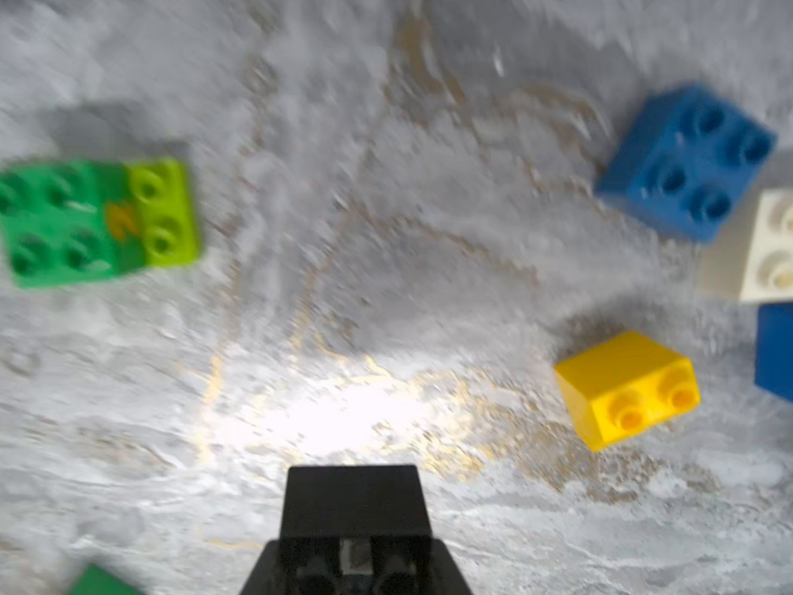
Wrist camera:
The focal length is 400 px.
Would it be wrong to say the lime brick at pixel <157, 178> is in the right half of the picture? yes
Which side of the yellow brick at pixel <625, 383>, right or left in the camera view, faces away from the lime brick at pixel <157, 178>? right
Using top-left origin pixel coordinates, which of the lime brick at pixel <157, 178> or the yellow brick at pixel <625, 383> has the maximum vertical coordinate? the yellow brick
